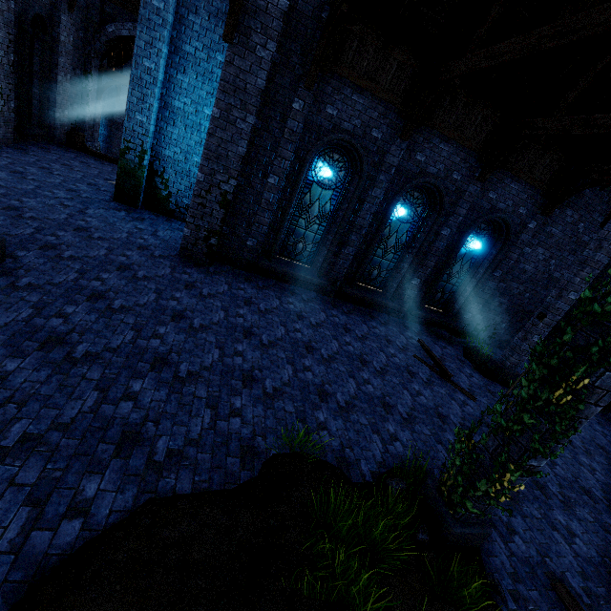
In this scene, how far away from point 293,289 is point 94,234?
18.8 feet

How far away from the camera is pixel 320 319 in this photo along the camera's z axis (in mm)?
8945

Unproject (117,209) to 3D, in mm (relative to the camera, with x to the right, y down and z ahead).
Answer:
(-6347, -3246, 10336)

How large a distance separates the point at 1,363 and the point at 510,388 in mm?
6467

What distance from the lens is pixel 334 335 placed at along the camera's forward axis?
8.39m

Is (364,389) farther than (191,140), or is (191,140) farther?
(191,140)

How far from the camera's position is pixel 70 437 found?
3506 mm

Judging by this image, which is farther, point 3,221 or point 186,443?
point 3,221

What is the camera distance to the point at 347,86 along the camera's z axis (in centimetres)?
799

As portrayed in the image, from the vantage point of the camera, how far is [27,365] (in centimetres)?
408

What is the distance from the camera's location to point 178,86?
9781 mm

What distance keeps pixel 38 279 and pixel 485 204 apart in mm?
12201

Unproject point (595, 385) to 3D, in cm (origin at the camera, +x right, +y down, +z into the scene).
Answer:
(290, 80, 306)

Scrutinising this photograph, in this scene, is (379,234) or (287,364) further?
(379,234)

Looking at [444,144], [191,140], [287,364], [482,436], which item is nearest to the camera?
[482,436]

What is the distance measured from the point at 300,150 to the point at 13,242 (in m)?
6.99

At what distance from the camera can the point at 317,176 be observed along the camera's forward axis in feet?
30.5

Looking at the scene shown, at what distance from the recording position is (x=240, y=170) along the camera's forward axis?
806 centimetres

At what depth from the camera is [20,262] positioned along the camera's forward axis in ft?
19.3

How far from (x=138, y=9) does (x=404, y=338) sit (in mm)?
12936

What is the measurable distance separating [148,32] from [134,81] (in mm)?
1350

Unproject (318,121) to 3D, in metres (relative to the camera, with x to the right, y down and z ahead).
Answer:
(0.35, -4.97, 8.27)

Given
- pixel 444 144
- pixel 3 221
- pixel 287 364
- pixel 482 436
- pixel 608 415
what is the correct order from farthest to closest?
pixel 608 415 → pixel 444 144 → pixel 3 221 → pixel 287 364 → pixel 482 436
